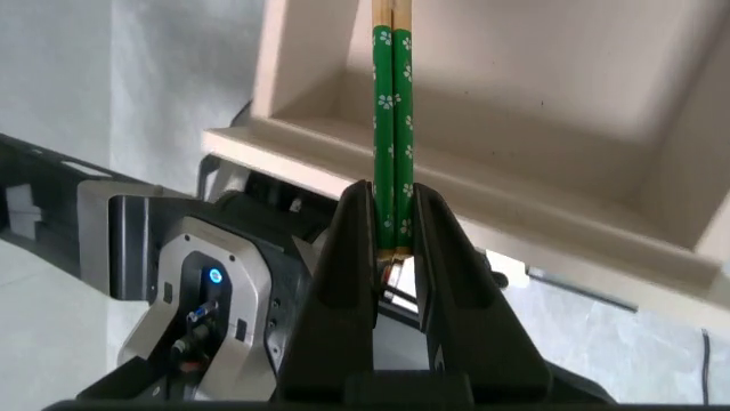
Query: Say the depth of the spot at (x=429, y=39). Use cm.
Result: That's 39.0 centimeters.
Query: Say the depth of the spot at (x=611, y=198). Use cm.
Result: That's 36.1 centimeters.
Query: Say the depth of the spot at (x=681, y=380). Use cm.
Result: That's 67.5 centimeters.
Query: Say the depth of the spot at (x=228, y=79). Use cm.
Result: That's 88.6 centimeters.
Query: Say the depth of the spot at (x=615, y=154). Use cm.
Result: That's 35.4 centimeters.
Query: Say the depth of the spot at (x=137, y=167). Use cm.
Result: That's 110.6 centimeters.
